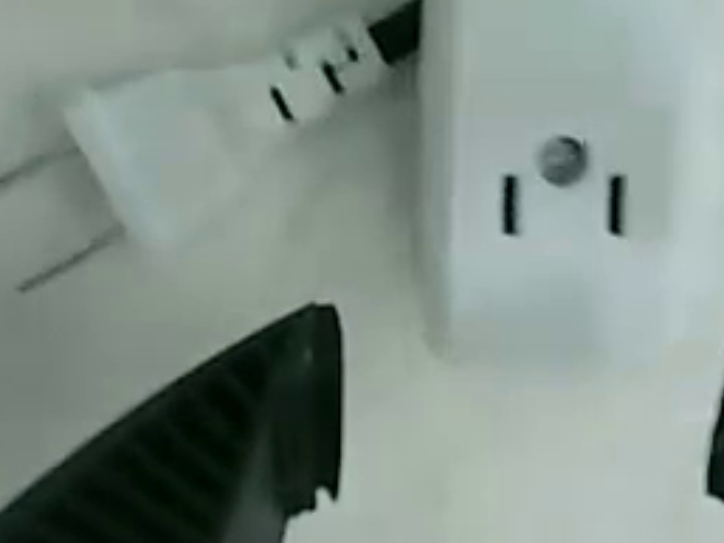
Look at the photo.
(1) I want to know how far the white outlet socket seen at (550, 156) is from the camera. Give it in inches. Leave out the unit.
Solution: 5.6
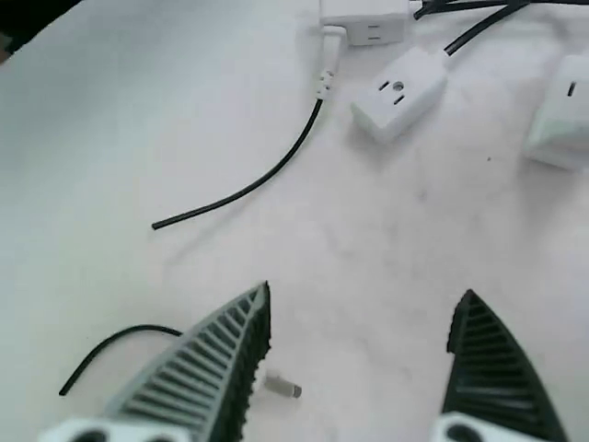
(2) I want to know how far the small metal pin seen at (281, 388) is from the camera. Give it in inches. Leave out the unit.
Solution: 8.6
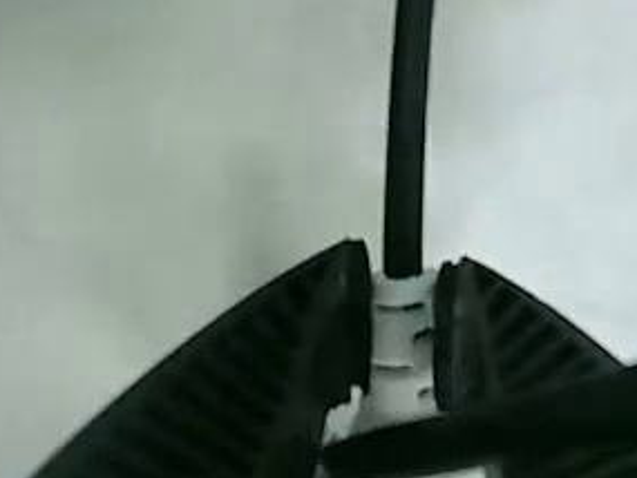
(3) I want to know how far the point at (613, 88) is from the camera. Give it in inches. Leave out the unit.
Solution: 5.4
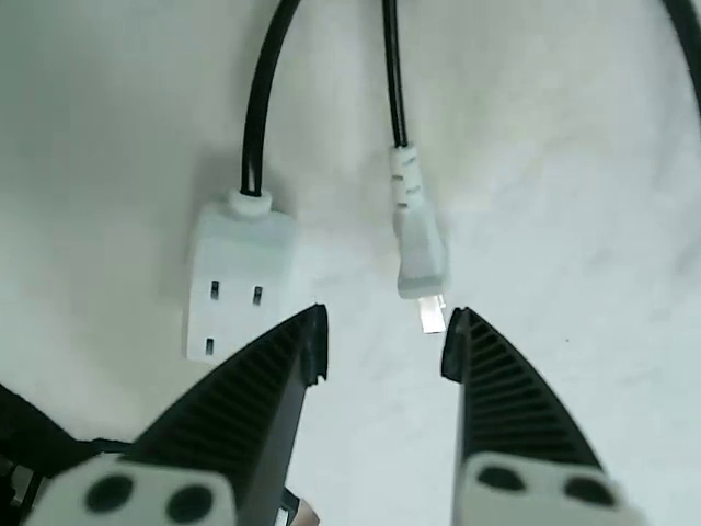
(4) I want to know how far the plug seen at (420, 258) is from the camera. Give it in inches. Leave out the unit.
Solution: 5.8
